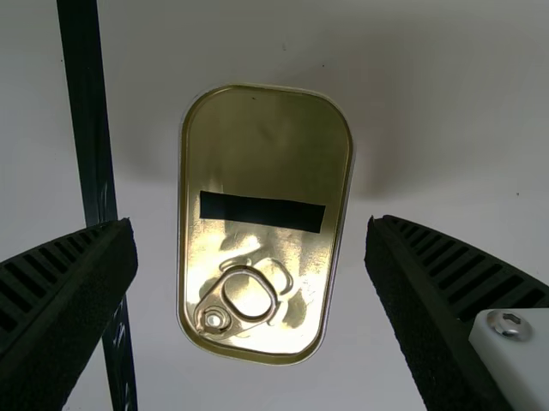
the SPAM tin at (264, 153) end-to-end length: 10.1 centimetres.
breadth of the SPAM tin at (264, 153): 5.9 centimetres.
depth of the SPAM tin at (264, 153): 11.2 centimetres.
